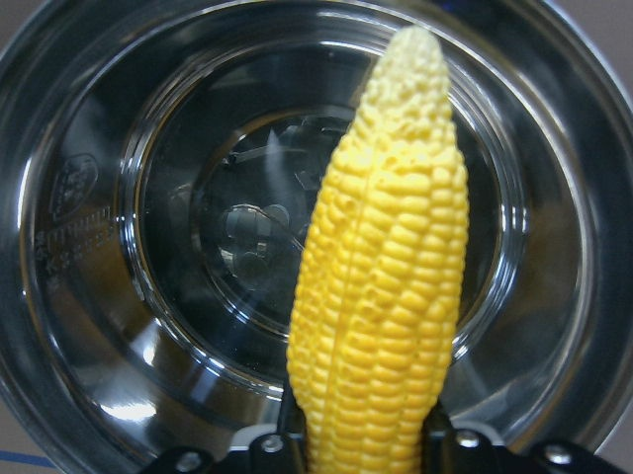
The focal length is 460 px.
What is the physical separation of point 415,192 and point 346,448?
66 millimetres

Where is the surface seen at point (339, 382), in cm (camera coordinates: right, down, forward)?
(0.5, 3.6, 11.2)

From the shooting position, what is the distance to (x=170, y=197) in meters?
0.239

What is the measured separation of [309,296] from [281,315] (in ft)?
0.505

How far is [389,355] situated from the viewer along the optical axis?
10.8 centimetres

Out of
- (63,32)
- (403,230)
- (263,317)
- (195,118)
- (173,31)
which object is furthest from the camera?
(263,317)

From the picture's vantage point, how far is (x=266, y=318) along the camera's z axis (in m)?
0.269

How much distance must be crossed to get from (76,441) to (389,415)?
13.5cm

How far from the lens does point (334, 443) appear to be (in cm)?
11.5

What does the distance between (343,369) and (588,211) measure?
104 mm

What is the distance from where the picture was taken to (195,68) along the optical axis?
0.645 ft

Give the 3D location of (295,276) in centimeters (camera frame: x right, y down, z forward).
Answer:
(-1.5, 2.3, 25.9)

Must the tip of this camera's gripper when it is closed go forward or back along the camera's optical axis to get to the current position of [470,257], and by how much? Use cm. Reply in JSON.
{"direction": "forward", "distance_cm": 5.9}

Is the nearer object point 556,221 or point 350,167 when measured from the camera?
point 350,167

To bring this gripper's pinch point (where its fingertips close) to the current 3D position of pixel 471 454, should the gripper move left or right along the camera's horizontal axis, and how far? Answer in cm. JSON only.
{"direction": "right", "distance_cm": 2.3}

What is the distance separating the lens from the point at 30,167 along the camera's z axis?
16.2cm

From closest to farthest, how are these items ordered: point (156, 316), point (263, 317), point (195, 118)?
point (195, 118) < point (156, 316) < point (263, 317)

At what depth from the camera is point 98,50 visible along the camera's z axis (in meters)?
0.149

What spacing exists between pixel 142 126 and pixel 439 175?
0.511ft

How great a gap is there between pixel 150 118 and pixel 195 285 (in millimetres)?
96

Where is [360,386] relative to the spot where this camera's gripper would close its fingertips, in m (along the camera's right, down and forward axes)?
(-0.002, -0.022, -0.050)

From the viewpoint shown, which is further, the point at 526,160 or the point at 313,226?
the point at 526,160

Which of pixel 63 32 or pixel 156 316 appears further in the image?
pixel 156 316

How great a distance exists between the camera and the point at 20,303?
174 millimetres

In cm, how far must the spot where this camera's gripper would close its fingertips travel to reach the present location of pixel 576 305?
8.8

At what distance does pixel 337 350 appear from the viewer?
11.2cm

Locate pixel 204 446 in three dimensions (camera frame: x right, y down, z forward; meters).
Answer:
(-0.055, 0.099, 0.214)
